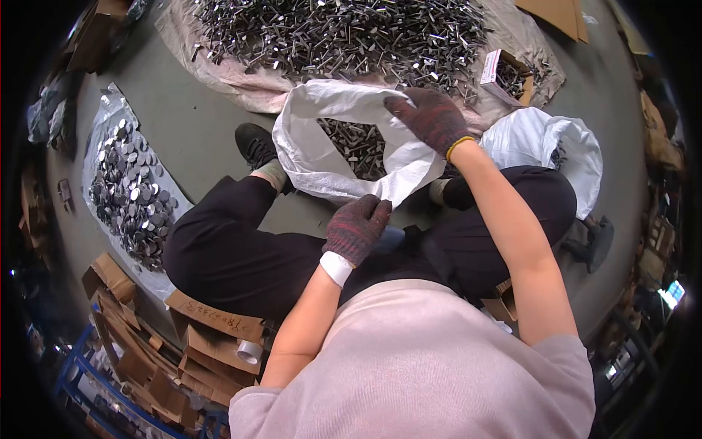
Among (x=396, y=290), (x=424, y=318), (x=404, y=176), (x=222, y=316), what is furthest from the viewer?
(x=222, y=316)

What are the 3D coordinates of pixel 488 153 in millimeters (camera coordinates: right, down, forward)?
(402, -207, 562)

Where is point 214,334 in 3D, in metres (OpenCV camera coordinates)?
(-0.532, 0.423, 0.652)

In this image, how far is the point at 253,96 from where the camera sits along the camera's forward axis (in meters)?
0.505

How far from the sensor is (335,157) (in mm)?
501

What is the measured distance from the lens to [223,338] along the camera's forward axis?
65.7cm

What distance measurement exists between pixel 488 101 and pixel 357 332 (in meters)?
0.712

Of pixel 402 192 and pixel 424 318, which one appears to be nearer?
pixel 424 318

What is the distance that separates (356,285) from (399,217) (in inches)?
15.02

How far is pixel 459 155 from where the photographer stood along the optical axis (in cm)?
24.5

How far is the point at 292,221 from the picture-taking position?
26.35 inches

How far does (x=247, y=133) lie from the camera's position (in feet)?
1.631

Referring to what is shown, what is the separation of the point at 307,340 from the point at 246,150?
0.471 meters

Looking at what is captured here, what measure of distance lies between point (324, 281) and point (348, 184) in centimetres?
16.5

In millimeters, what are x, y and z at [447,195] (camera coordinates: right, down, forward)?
(218, -64, 494)

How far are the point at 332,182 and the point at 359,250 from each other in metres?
0.124

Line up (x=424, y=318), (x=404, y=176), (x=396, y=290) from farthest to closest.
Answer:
(x=404, y=176) → (x=396, y=290) → (x=424, y=318)

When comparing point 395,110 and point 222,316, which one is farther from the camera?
point 222,316

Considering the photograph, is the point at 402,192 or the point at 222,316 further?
the point at 222,316

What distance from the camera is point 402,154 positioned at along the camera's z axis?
1.217ft

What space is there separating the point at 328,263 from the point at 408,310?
0.132 m

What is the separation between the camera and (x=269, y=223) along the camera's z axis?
676mm

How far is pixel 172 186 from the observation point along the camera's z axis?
60.2cm
